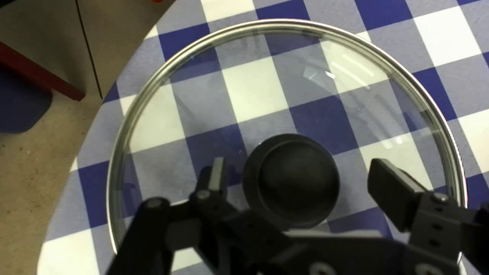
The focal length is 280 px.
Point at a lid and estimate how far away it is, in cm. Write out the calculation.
Position in the image: (277, 76)
Endpoints: (116, 140), (444, 119)
Apparent size = √((444 - 116)² + (140 - 119)²) = 329 px
Real size ≈ 24.0 cm
Distance from the camera = focal length × real size / apparent size = 280 × 24.0 / 329 = 20.4 cm
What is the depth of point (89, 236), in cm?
20.1
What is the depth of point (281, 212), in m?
0.154
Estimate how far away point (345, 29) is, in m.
0.227
